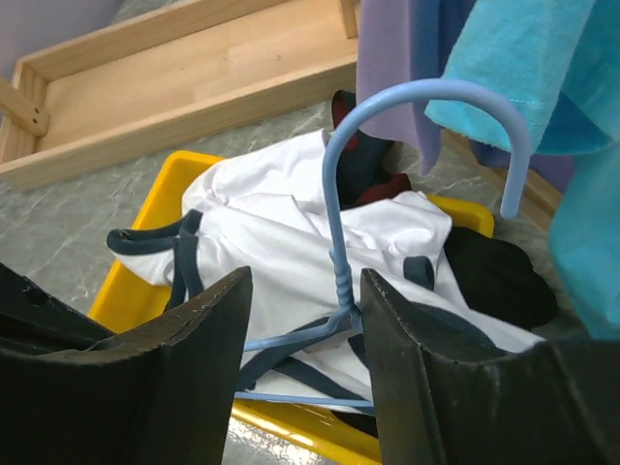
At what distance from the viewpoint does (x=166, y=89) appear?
589 millimetres

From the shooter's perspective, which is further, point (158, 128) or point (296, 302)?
point (158, 128)

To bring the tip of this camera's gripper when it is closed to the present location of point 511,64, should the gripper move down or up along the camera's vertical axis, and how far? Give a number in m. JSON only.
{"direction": "up", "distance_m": 0.072}

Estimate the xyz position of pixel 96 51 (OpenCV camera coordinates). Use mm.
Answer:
(-370, -299, 631)

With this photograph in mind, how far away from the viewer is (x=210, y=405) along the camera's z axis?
3.68 inches

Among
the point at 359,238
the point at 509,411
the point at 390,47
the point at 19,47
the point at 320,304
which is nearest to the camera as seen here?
the point at 509,411

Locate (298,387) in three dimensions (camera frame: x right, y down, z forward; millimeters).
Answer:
(-14, 122, 296)

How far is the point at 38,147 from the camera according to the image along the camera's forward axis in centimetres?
60.6

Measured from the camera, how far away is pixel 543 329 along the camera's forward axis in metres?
0.355

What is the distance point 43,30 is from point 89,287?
1.582 feet

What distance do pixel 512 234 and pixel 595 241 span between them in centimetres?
13.1

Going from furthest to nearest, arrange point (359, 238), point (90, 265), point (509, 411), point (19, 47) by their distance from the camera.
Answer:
point (19, 47)
point (90, 265)
point (359, 238)
point (509, 411)

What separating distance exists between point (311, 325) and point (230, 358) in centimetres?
18.0

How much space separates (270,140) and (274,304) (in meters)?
0.274

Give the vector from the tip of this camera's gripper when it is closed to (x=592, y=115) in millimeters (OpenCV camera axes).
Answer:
(124, -68, 13)

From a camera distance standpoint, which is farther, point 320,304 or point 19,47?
point 19,47

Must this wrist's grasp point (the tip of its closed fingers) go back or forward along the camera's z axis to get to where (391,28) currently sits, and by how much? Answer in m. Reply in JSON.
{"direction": "forward", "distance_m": 0.065}

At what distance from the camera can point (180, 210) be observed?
1.563 ft

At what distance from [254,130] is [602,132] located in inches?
16.67

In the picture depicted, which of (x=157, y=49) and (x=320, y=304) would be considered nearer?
(x=320, y=304)

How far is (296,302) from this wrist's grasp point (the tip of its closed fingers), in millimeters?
154

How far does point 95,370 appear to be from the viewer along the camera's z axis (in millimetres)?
47

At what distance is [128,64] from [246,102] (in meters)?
0.288

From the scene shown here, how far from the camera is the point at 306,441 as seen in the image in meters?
0.308

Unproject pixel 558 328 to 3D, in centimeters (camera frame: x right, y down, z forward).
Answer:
(22.6, 9.2, 35.3)

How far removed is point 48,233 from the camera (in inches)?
21.18

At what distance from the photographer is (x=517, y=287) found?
1.014 feet
